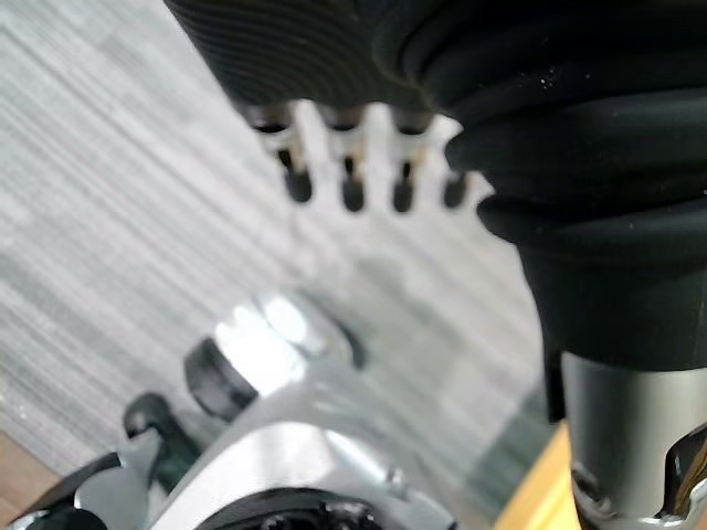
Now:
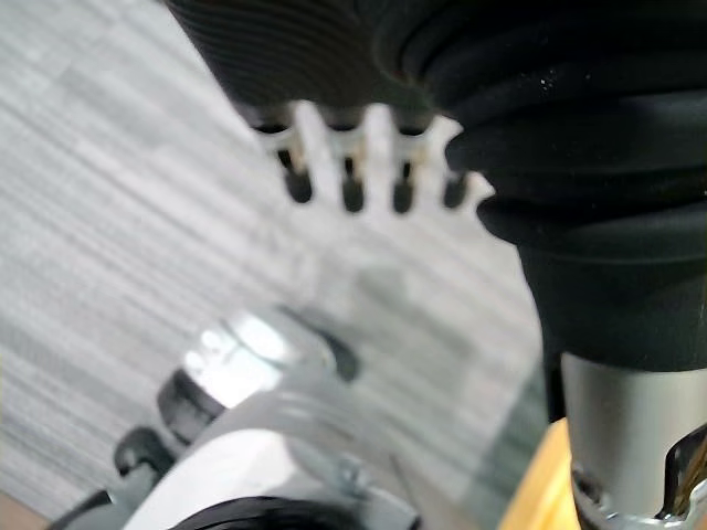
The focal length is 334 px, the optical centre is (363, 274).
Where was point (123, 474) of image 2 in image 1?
[130, 436]
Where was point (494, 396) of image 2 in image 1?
[494, 401]
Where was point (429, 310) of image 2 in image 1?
[439, 310]
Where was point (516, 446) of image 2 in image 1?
[510, 452]
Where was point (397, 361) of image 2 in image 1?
[403, 356]
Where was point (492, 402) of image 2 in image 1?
[491, 406]
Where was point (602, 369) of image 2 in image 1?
on the gripper
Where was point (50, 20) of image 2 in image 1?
out of view
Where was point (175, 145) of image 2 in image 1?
[208, 122]
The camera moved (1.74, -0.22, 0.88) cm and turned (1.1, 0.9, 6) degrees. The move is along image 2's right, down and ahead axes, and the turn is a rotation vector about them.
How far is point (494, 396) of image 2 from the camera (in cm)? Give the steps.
Same point in image 1: (494, 401)
Lens distortion: small
Corrected for the turn = (494, 401) rotated by (-1.1, -0.9, -6) degrees = (502, 393)
Shift in x = 502 - 494 = 8 px, too small to triangulate
Depth ≈ 59.2 cm
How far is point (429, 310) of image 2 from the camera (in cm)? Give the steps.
Same point in image 1: (439, 310)
Lens distortion: small
Corrected for the turn = (439, 310) rotated by (-1.1, -0.9, -6) degrees = (437, 308)
Shift in x = 437 - 429 = 8 px, too small to triangulate
Depth ≈ 59.1 cm
